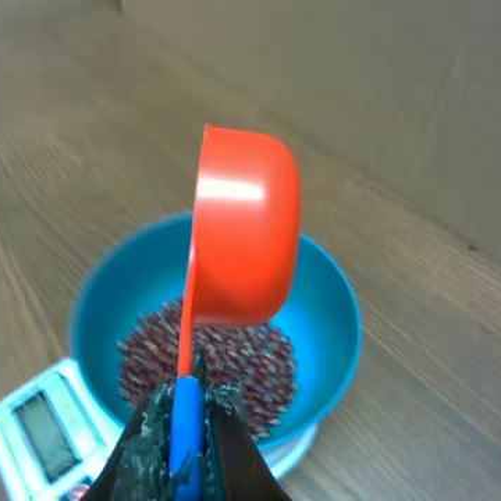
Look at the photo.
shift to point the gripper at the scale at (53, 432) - 3.9 inches to the left; 6.7 inches down
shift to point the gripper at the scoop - 0.5 inches to the right; 1.1 inches up
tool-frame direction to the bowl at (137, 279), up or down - down
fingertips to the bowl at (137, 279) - 9.3 inches
